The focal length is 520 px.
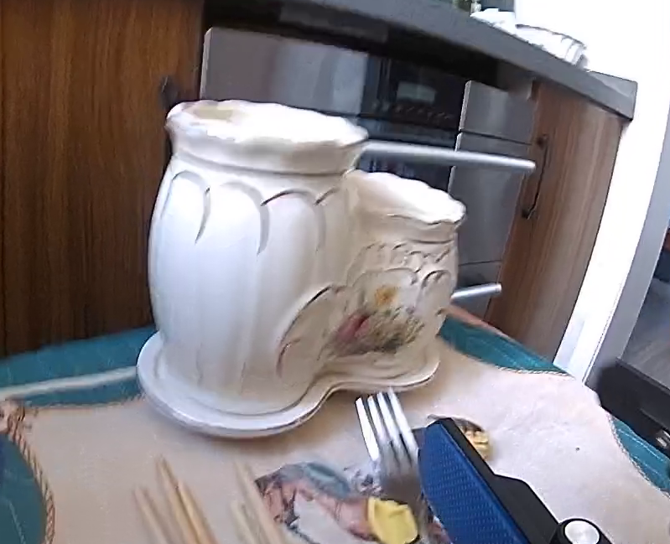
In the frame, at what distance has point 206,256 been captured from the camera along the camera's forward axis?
0.197 m

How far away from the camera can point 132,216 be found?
475mm

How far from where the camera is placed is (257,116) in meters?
0.248

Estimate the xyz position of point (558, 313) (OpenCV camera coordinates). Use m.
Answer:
(0.566, 0.095, 1.203)

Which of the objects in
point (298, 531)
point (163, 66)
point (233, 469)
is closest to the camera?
point (298, 531)

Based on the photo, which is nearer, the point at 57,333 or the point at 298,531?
the point at 298,531

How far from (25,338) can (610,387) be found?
0.502 meters

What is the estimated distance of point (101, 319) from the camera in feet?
1.633

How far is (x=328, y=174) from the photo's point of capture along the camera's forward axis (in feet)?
0.669

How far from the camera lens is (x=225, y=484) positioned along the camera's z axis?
0.218 meters

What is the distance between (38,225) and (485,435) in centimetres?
41.1

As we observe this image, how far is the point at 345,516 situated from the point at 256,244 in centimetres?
12.9

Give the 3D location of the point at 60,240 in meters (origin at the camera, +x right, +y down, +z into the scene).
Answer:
(-0.257, -0.031, 0.439)

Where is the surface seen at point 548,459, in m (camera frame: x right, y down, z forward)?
(0.134, 0.108, 0.279)

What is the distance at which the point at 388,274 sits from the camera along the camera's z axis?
0.254 metres

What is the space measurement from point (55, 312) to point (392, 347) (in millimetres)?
361

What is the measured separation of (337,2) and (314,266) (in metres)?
0.393

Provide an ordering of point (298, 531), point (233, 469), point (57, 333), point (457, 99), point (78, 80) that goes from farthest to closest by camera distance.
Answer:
1. point (457, 99)
2. point (57, 333)
3. point (78, 80)
4. point (233, 469)
5. point (298, 531)

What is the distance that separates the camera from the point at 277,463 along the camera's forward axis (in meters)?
0.238

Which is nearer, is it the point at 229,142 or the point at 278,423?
the point at 229,142

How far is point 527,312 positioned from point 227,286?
997 mm

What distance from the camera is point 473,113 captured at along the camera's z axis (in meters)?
0.720

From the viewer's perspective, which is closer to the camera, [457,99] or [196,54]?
[196,54]
